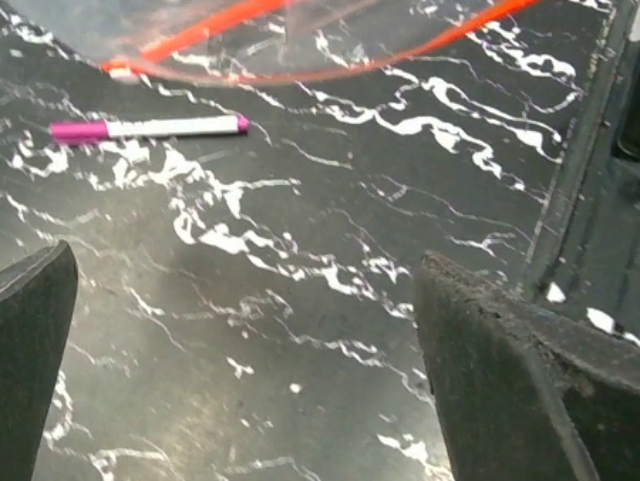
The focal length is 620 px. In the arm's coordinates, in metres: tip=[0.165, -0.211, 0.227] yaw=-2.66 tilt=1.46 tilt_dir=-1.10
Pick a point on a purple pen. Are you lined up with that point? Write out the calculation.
Purple pen: at (90, 131)
Where the gripper would land, going straight down: (237, 449)
Offset right in the picture: about -0.108 m
Offset up in the picture: about 0.211 m
Picture right, in the arm's axes = (cos(yaw), sin(yaw)) = (cos(-2.66), sin(-2.66)) = (-0.886, -0.463)
Picture up, in the arm's axes = (-sin(yaw), cos(yaw)) = (0.463, -0.886)
Move = offset right * picture right + offset up * picture up = -0.108 * (-0.886, -0.463) + 0.211 * (0.463, -0.886) = (0.193, -0.137) m
Target = tip + move = (0.165, -0.211) + (0.193, -0.137) = (0.358, -0.348) m
Distance to move = sqrt(0.193^2 + (-0.137)^2) = 0.237 m
Lined up (within 0.02 m)? 0.237 >= 0.02, so no
